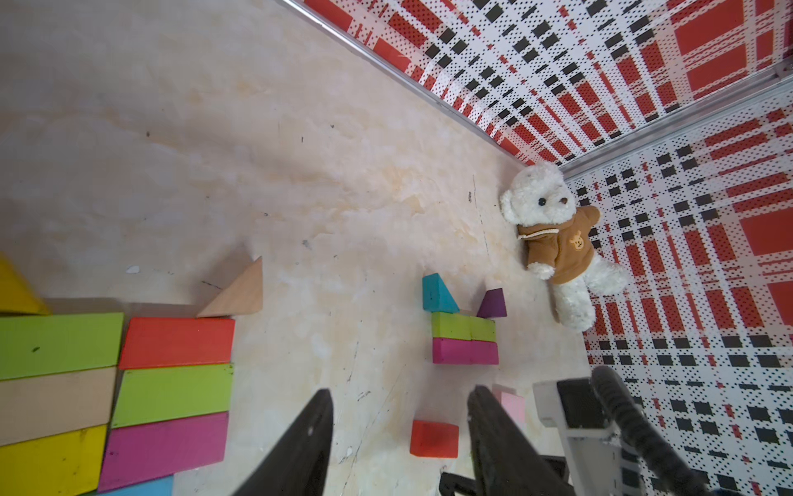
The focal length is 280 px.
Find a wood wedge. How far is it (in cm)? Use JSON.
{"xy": [236, 292], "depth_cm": 20.6}
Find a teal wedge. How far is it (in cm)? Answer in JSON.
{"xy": [438, 294], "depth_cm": 34.3}
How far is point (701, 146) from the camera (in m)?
0.58
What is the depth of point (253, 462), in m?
0.21
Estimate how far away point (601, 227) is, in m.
0.70
